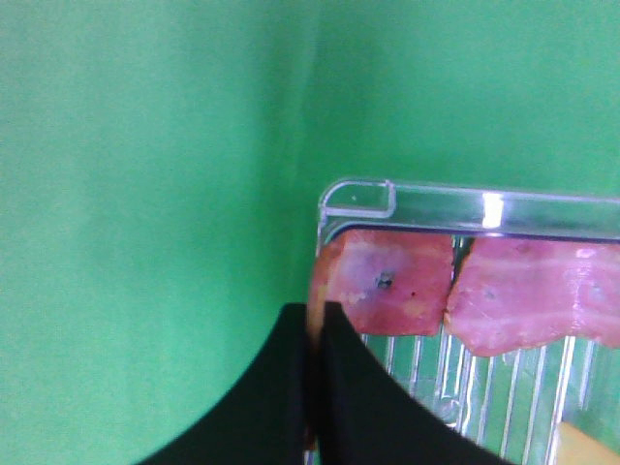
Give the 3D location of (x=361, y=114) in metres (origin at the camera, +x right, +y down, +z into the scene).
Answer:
(0.020, -0.037, 0.183)

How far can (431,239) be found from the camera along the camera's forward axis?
18.6 centimetres

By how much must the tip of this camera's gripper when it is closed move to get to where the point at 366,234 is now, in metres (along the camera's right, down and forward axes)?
(0.023, -0.023, 0.063)

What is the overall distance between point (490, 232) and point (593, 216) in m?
0.04

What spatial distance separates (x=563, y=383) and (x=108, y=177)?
0.20 metres

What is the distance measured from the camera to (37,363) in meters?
0.18

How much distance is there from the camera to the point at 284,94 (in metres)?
0.18

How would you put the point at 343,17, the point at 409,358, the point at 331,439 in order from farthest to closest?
the point at 409,358
the point at 343,17
the point at 331,439

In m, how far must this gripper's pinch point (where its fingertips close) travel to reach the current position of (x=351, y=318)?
0.07

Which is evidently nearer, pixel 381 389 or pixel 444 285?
pixel 381 389

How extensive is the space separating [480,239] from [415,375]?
0.06 meters

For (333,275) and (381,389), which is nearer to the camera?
(381,389)

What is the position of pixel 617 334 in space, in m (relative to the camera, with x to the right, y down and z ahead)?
(0.121, 0.048, 0.189)

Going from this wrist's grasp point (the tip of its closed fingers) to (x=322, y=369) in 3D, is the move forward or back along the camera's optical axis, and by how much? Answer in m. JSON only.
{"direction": "back", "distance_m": 0.026}

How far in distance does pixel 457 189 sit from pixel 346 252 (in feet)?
0.17

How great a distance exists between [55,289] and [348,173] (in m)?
0.12

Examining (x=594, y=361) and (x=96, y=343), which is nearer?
(x=96, y=343)

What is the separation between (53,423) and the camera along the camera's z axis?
18.7 cm

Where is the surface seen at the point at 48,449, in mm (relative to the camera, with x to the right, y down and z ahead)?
(-101, 93, 188)

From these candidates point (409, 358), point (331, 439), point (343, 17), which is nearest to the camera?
point (331, 439)

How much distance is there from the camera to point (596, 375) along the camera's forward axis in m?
0.21

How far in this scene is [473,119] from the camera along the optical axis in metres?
0.19

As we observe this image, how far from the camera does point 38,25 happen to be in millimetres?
166

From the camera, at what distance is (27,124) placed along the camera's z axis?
0.17 m

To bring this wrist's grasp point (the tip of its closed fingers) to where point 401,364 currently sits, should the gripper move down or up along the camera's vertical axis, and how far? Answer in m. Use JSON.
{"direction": "down", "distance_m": 0.032}

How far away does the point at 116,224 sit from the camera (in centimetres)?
17.8

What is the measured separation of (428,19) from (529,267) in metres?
0.10
